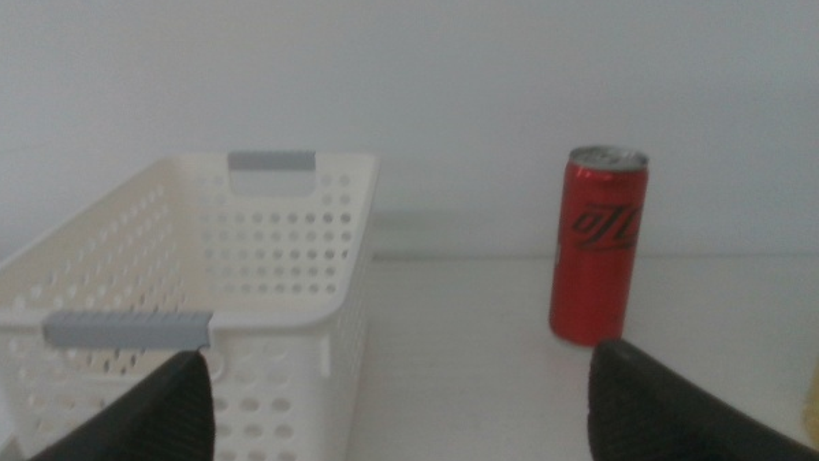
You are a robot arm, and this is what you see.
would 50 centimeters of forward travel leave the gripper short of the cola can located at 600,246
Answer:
No
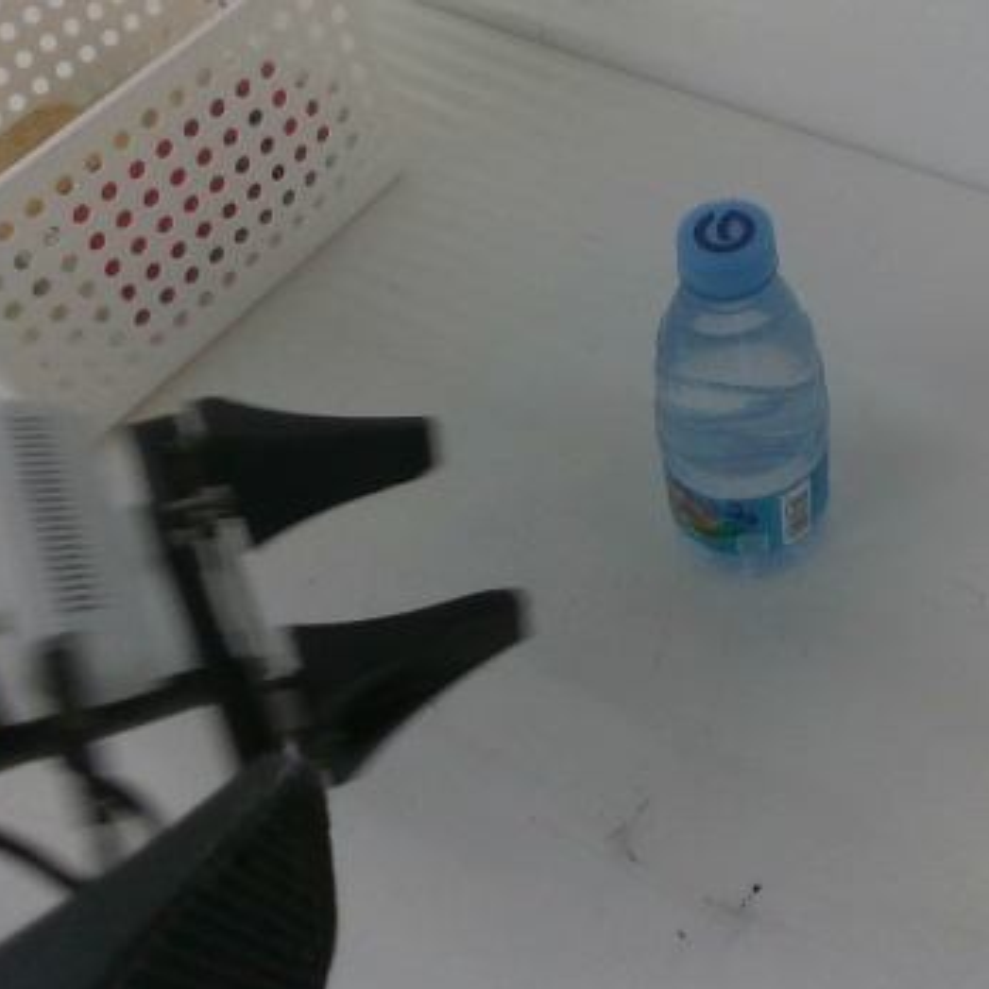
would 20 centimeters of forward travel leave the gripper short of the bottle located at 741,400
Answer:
Yes
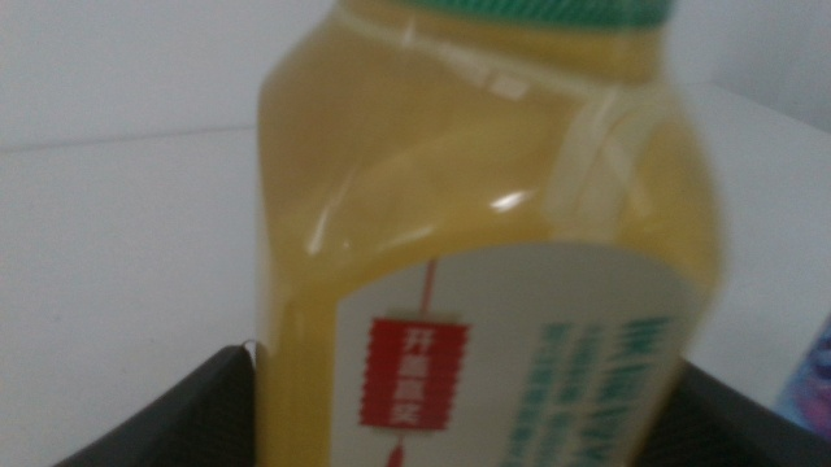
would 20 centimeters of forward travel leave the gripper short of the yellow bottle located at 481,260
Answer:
No
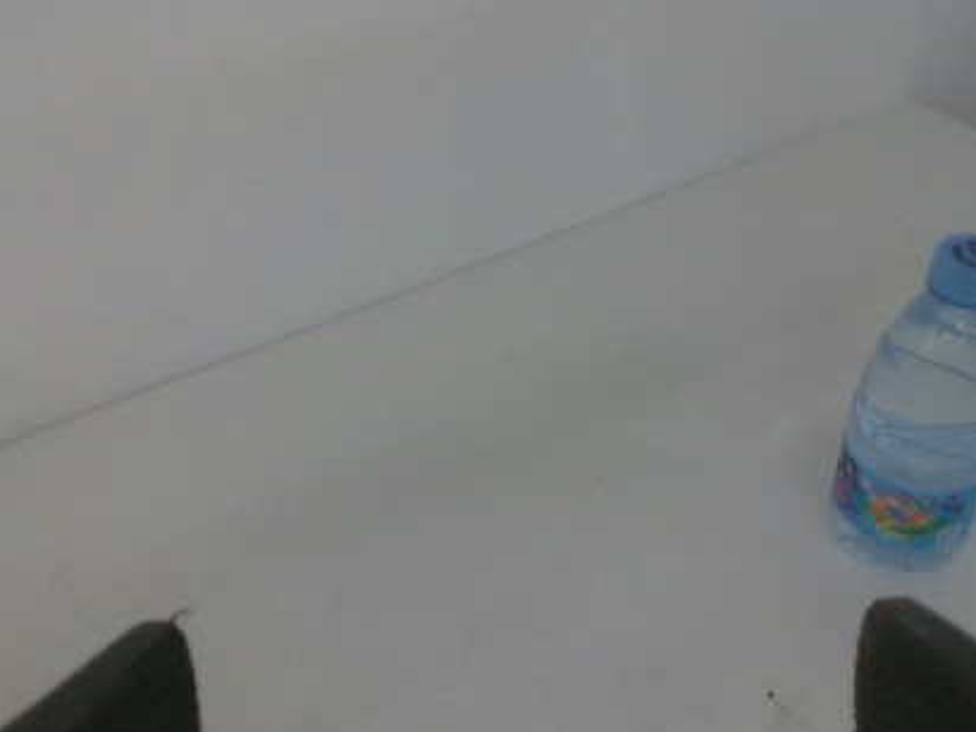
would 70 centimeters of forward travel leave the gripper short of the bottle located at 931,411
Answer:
No
